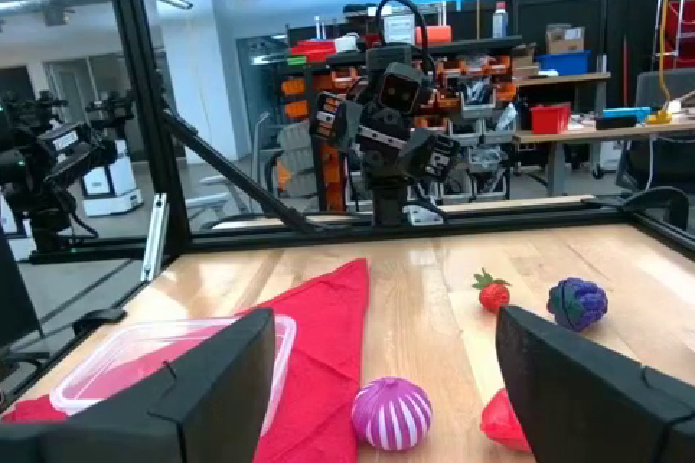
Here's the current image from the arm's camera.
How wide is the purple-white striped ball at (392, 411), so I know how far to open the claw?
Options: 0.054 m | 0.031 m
0.054 m
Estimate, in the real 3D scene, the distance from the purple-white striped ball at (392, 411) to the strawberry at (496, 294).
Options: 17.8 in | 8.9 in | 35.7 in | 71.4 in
8.9 in
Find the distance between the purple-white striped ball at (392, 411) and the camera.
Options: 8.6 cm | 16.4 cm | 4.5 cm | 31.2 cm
31.2 cm
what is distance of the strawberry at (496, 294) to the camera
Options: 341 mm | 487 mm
487 mm
